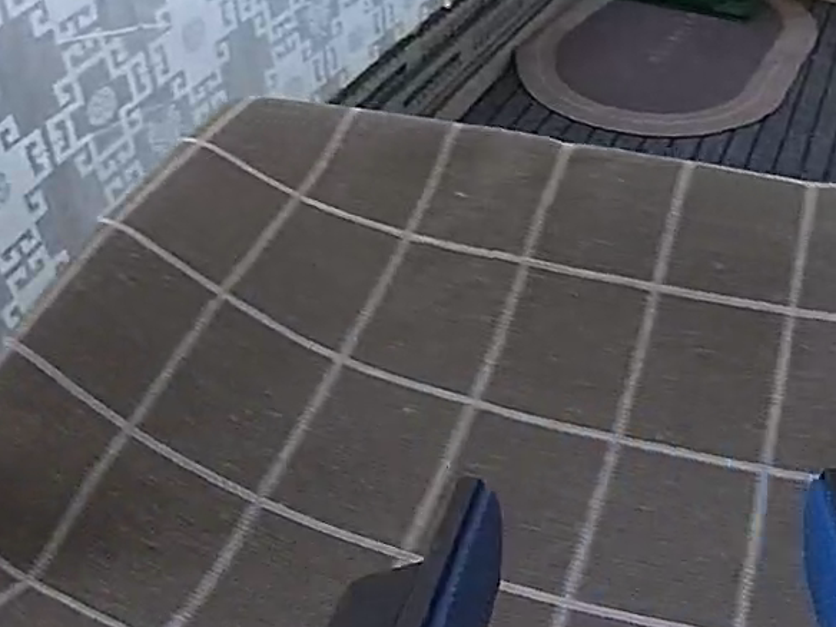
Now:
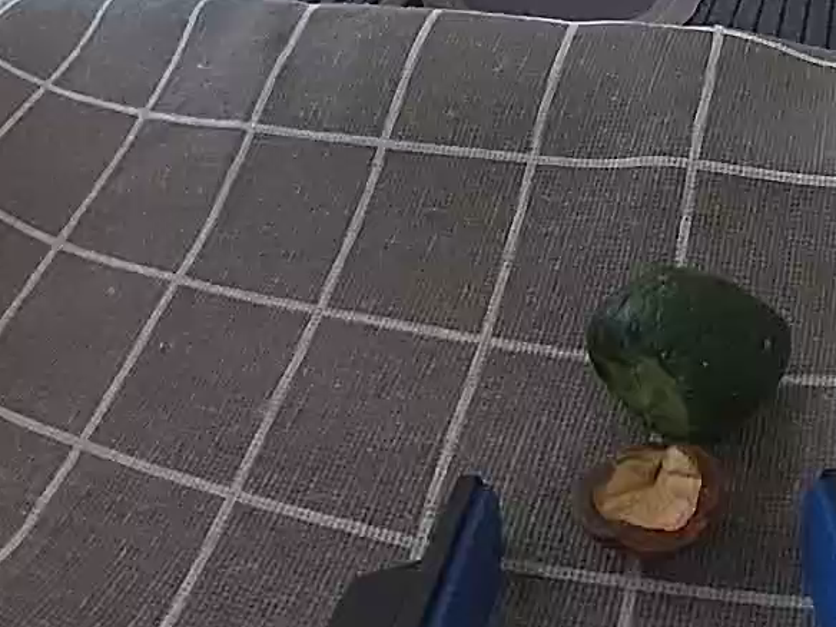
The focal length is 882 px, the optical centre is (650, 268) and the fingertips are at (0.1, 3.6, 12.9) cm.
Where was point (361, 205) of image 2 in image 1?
[640, 342]
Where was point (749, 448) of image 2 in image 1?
out of view
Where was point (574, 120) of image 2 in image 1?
[823, 277]
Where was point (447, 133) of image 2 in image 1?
[713, 283]
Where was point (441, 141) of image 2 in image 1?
[708, 289]
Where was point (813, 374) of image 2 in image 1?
out of view
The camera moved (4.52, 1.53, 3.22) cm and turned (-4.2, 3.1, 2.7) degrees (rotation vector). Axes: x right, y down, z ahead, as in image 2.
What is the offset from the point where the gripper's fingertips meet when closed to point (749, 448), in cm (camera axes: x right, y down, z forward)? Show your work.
In image 1: out of view, so can't triangulate
Depth by eye ≈ 13.5 cm
Right of the camera = (x - centre x) * depth / focal length = (749 - 650) * 13.5 / 882 = 1.5 cm
Down from the camera = (y - centre y) * depth / focal length = (448 - 268) * 13.5 / 882 = 2.8 cm
From the fingertips = (right, down, depth) - fingertips = (1.5, 2.8, 13.5) - (0.1, 3.6, 12.9) = (1.4, -0.8, 0.6) cm
Between the fingers? maybe
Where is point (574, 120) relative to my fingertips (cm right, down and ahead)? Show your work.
In image 1: (823, 277)
Lens distortion: small
With the camera's turn undone = (823, 277) rotated by (4.2, -3.1, -2.7) degrees = (773, 205)
Disparity in x = 773 - 574 = 199 px
Pixels from centre = 773 - 650 = 123 px
Depth = (focal length * move right - pixels from centre * move ahead) / disparity = (882 * 4.52 - 123 * 3.22) / 199 = (3986.64 - 396.06) / 199 = 3590.58 / 199 = 18.0 cm
Right of the camera = (x - centre x) * depth / focal length = (574 - 650) * 18.0 / 882 = -1.6 cm
Down from the camera = (y - centre y) * depth / focal length = (120 - 268) * 18.0 / 882 = -3.0 cm
From the fingertips = (right, down, depth) - fingertips = (-1.6, -3.0, 18.0) - (0.1, 3.6, 12.9) = (-1.7, -6.6, 5.1) cm
Between the fingers? no
